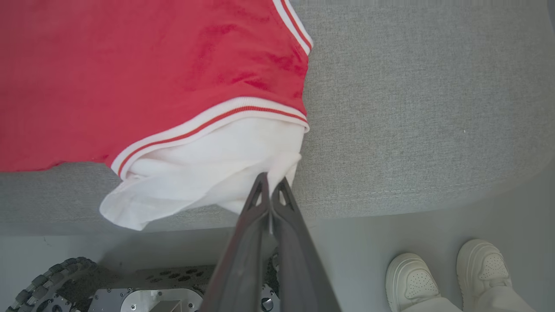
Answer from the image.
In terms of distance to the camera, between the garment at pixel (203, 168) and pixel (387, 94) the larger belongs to pixel (387, 94).
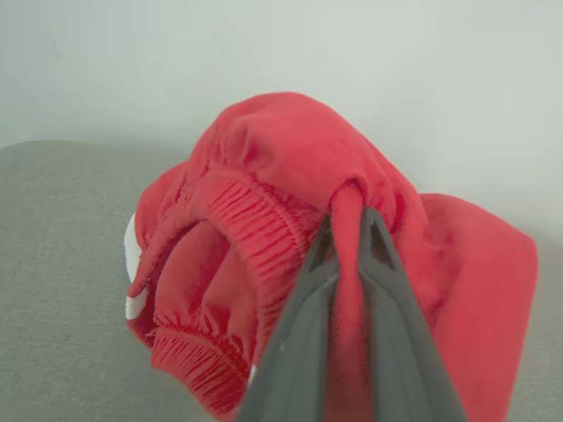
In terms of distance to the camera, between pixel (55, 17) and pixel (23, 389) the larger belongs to pixel (55, 17).
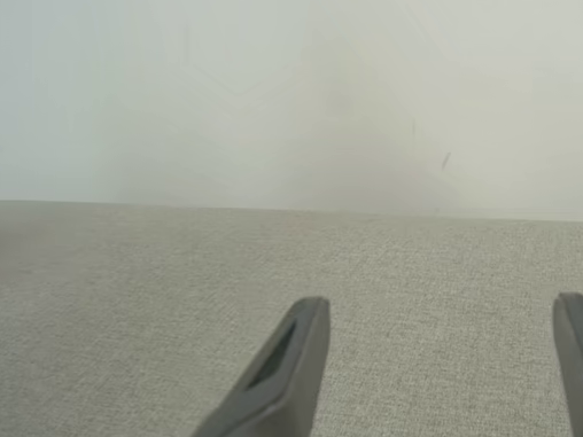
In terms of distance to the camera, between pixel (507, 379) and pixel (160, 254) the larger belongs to pixel (160, 254).
